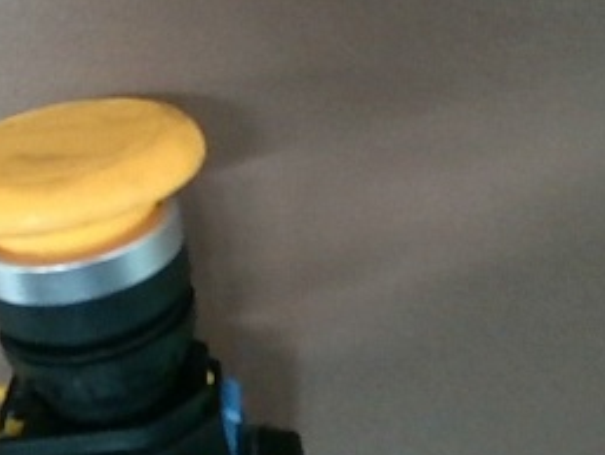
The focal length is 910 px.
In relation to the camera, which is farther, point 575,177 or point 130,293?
point 575,177

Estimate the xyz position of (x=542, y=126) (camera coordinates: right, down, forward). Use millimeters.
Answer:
(38, -16, 148)

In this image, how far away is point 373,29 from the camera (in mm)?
140

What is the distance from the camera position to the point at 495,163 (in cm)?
15.0

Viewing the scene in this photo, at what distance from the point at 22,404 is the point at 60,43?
0.179ft

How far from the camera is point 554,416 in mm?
169

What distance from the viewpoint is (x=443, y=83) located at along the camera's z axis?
0.144 metres

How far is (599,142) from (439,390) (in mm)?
51

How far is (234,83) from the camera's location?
141 mm

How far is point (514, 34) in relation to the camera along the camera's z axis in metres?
0.142

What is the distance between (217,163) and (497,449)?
0.074 meters

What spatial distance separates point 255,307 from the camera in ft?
0.512

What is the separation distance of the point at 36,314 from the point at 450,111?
7.1 cm

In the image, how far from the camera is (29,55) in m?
0.136

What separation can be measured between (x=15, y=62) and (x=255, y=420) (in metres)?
0.075

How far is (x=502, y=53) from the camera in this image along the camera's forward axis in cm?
14.3

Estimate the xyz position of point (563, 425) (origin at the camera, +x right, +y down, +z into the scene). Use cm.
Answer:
(4.6, 3.5, 17.0)

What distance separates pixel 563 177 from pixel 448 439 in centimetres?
5.2

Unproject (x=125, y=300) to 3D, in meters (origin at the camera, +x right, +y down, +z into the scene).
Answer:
(-0.024, 0.010, 0.123)
